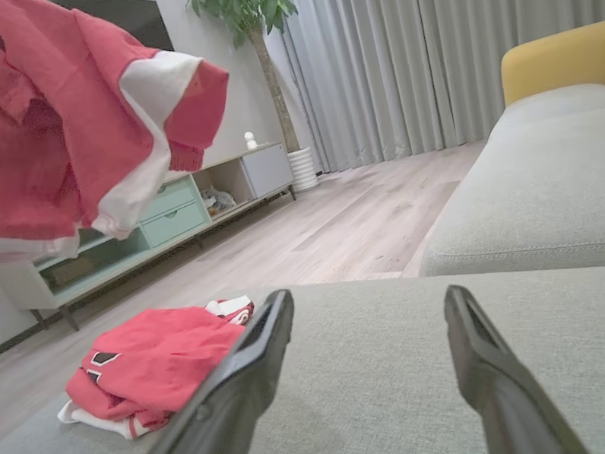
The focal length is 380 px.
Please verify whether the lens is less than 4 m from point (x=185, y=11). Answer yes or no. yes
Checking: how far is point (x=413, y=89) from my camera right now (meters)? Leave out the unit. 3.55
Where along the depth axis is point (x=162, y=448), counting from the camera (meters)? Leave out the unit. 0.06
Can you tell how much farther the camera is from point (x=305, y=37) than from point (x=448, y=164) (meters)? Leave out the unit. 1.16
Are the camera and point (x=101, y=100) separated by more than 0.2 m? Answer yes or no. yes
What's the camera depth reading for point (x=286, y=94) (meters)? Leave out the unit. 3.94
Kindly provide the distance between point (x=413, y=89) and point (x=286, y=94). (Unit: meters) Leave out the unit. 1.25
How far would I have to move to get from point (x=185, y=11) to point (x=162, y=448) in a straight line (meters)? Leave out the unit. 3.55
